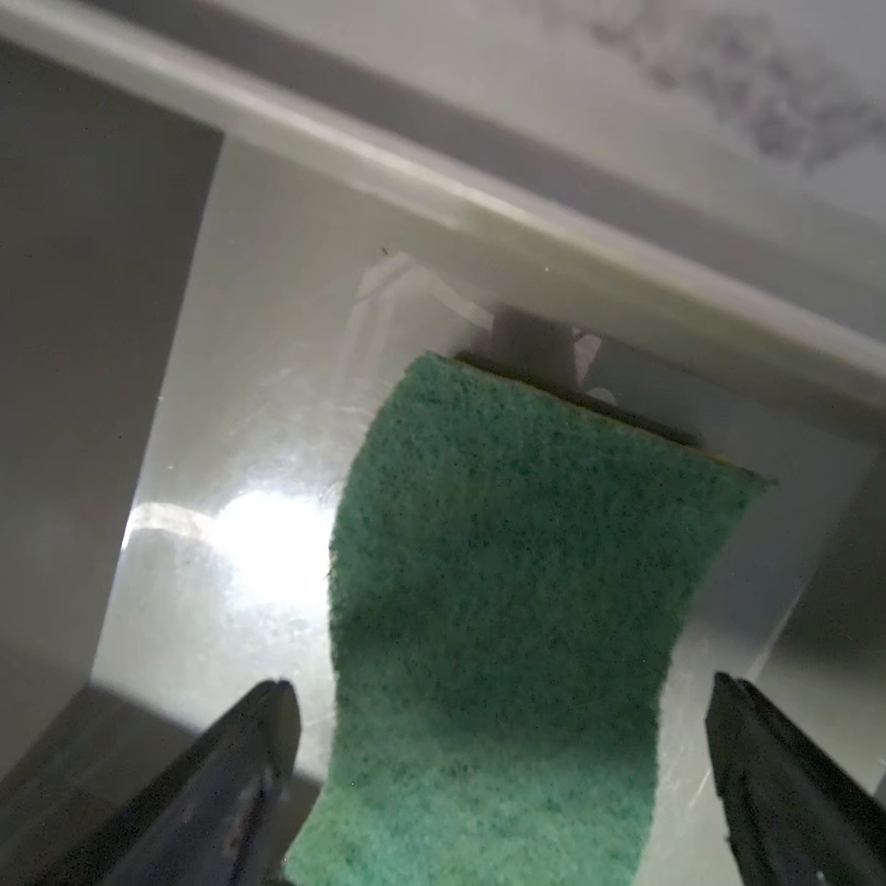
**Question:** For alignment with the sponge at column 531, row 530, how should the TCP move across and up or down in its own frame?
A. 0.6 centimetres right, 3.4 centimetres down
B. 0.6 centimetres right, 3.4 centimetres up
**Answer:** B.

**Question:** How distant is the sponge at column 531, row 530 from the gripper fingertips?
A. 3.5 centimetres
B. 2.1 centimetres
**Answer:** A.

